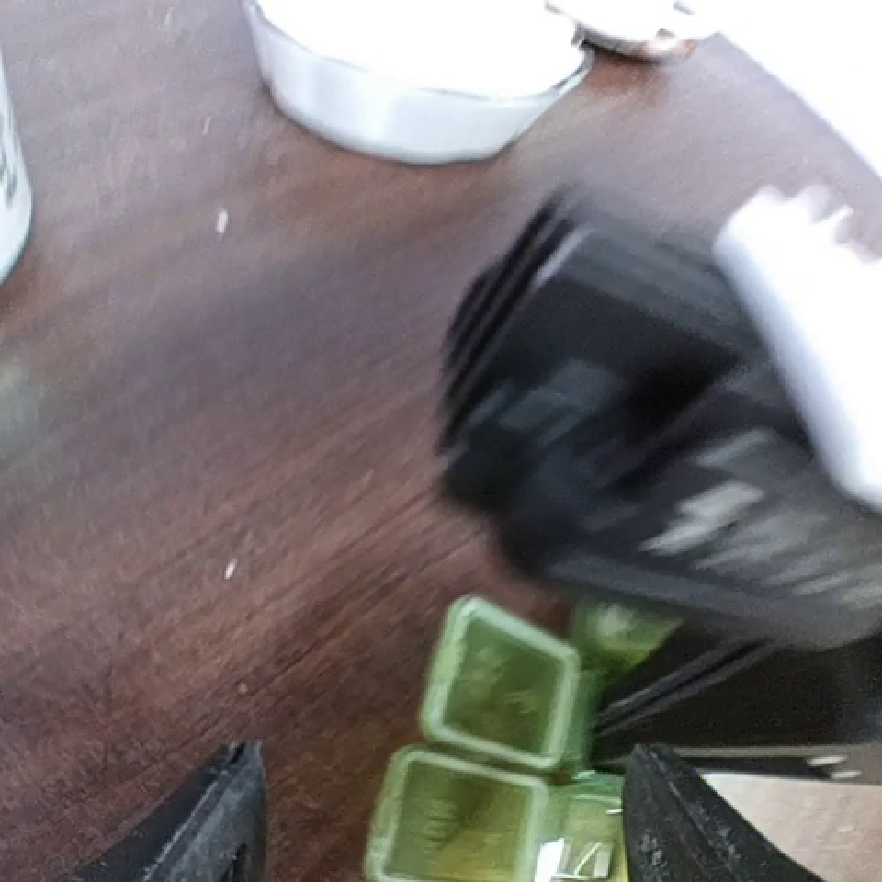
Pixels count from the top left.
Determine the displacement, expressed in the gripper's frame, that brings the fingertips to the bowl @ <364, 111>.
29 mm left / 118 mm up / 161 mm forward.
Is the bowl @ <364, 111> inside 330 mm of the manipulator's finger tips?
Yes.
